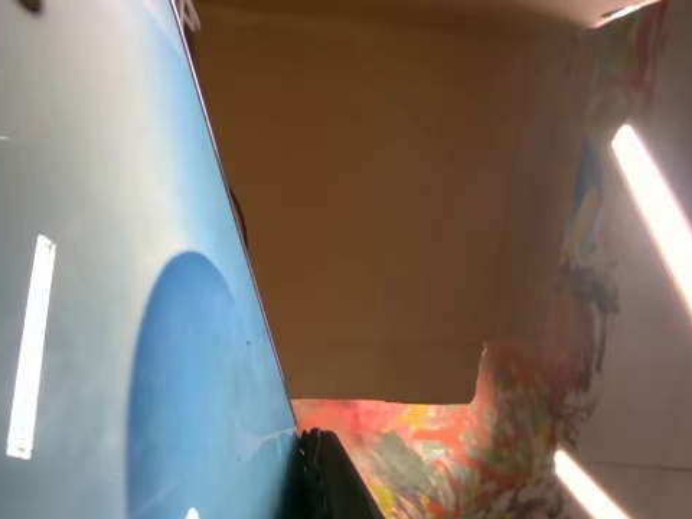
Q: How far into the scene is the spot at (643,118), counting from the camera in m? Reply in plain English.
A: The z-distance from the camera to the spot at (643,118) is 2.12m.
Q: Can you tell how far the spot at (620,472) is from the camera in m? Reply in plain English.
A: From the lens, the spot at (620,472) is about 2.74m away.
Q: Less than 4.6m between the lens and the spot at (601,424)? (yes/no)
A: yes
